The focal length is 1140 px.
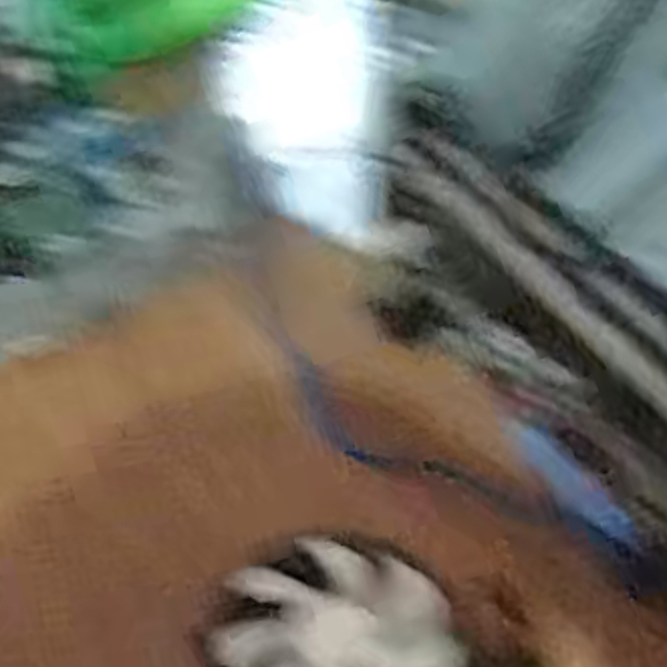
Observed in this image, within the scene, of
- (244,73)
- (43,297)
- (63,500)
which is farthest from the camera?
(244,73)

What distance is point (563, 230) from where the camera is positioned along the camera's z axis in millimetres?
420

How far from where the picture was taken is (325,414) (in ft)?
1.78

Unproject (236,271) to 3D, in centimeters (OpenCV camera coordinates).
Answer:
(-5.3, -3.4, 61.9)

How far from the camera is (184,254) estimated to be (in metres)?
0.63

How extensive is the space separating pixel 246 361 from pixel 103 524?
11.6 cm

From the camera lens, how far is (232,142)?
0.69 m

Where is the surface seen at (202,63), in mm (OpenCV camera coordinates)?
(-92, -189, 802)

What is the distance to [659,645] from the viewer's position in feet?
1.47

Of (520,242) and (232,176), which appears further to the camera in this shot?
(232,176)

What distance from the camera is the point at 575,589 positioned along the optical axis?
0.47 meters

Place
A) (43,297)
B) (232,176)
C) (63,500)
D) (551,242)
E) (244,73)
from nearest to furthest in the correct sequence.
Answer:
1. (551,242)
2. (63,500)
3. (43,297)
4. (232,176)
5. (244,73)

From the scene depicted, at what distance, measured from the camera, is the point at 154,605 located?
0.47m

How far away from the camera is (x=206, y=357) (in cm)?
57.5

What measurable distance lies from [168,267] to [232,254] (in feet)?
0.12

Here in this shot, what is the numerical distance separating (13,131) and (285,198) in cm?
18.1

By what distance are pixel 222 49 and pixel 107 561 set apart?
43.1 cm

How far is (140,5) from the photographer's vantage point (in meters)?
0.80

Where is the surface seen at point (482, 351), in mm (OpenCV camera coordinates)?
(66, 8, 517)

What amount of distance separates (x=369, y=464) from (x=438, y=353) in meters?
0.07

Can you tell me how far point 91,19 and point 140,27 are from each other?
0.114 ft

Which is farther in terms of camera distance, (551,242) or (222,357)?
(222,357)

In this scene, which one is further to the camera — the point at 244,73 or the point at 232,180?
the point at 244,73
